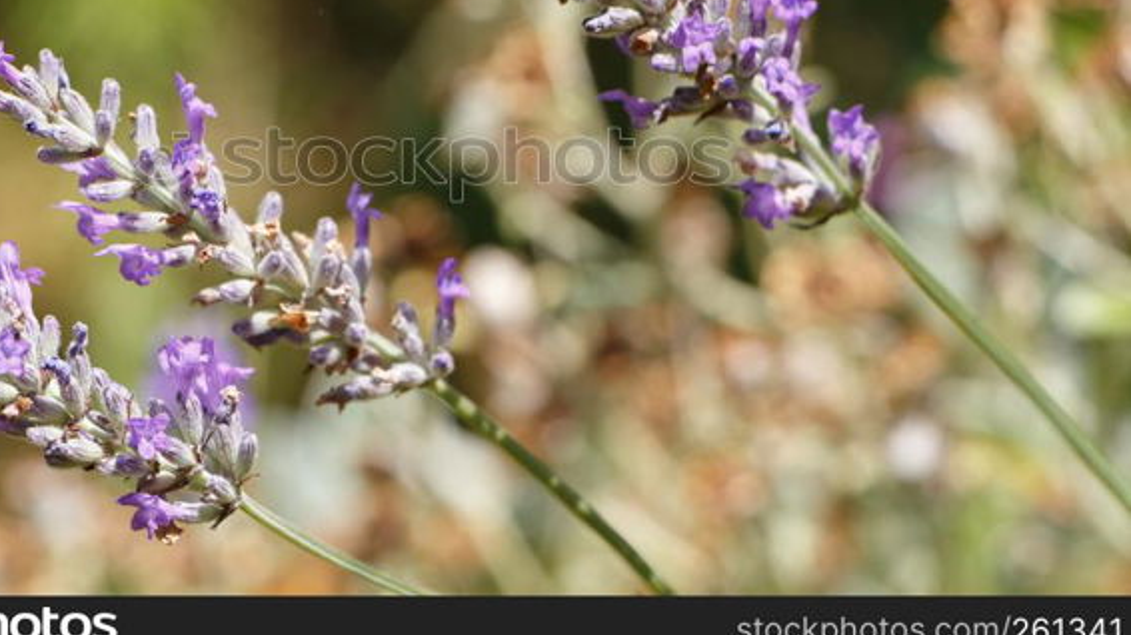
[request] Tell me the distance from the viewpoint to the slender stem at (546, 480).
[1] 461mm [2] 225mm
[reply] 2
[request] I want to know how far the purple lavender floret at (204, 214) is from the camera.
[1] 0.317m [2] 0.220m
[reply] 2
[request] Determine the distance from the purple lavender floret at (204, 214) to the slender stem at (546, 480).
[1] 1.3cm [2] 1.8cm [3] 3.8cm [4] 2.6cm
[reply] 3
